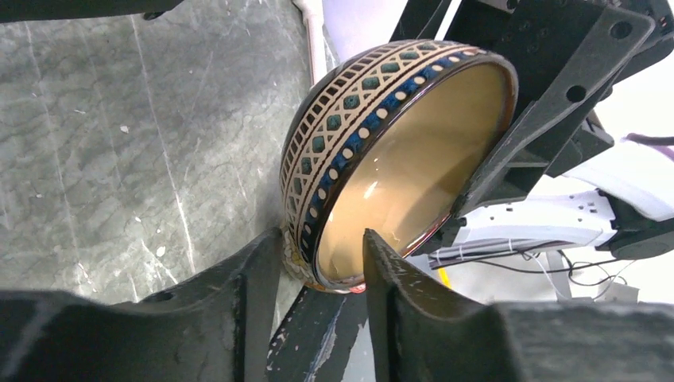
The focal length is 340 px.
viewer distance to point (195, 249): 280 millimeters
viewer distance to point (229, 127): 349 millimeters
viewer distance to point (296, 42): 518 millimeters
